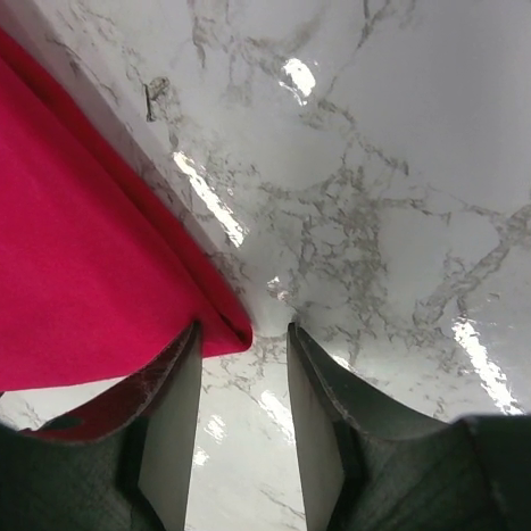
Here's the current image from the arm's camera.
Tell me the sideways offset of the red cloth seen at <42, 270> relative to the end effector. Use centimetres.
left: 7.7

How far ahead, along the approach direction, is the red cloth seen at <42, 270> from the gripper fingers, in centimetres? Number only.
3.0

